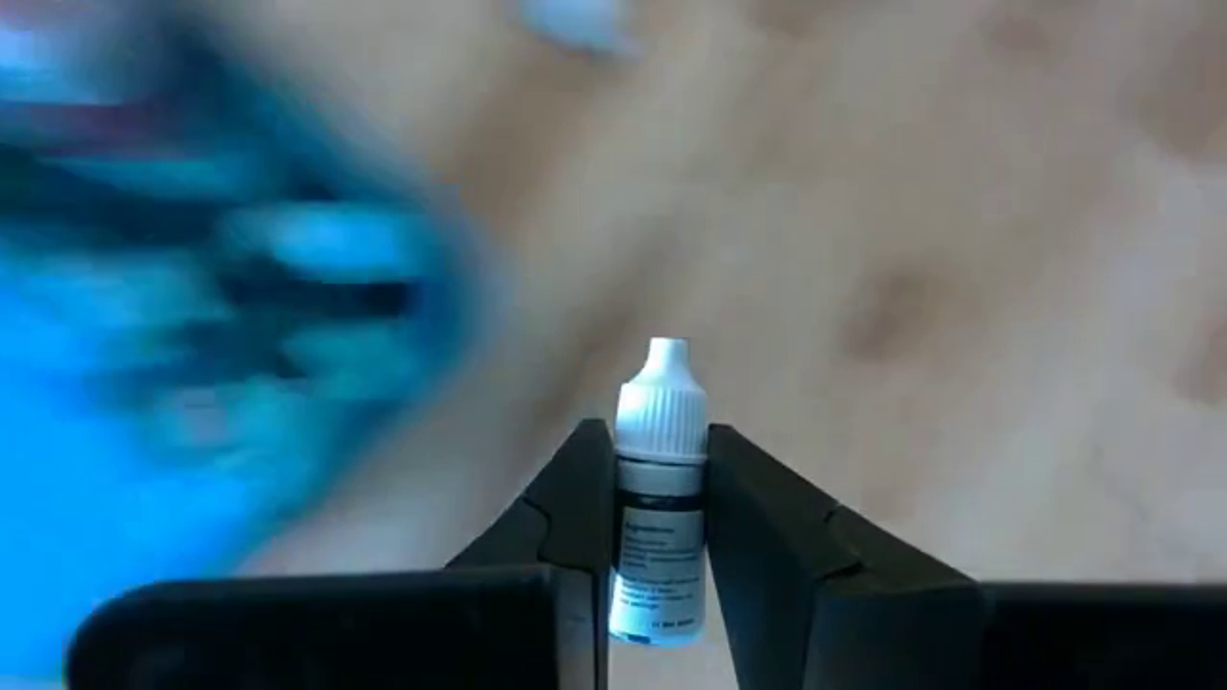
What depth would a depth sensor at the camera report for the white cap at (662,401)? approx. 3.8 in
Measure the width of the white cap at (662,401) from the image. approx. 0.5 in
